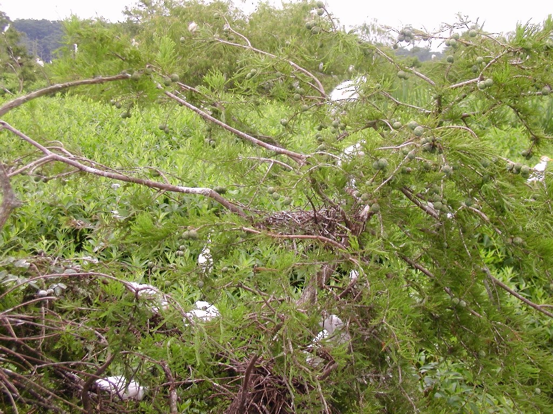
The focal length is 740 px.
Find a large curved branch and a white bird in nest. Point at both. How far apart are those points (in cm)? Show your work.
Large curved branch: pixel (238, 132), depth ≈ 264.5 cm
White bird in nest: pixel (325, 335), depth ≈ 255.2 cm
Difference in the image plane ≈ 76.8 cm
Depth difference = 264.5 − 255.2 = 9.3 cm
Distance = √(difference in the image plane² + depth difference²) = √(76.8² + 9.3²) = 77.4 cm
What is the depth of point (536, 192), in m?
2.022
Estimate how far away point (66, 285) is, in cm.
250.0
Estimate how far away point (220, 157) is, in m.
2.610
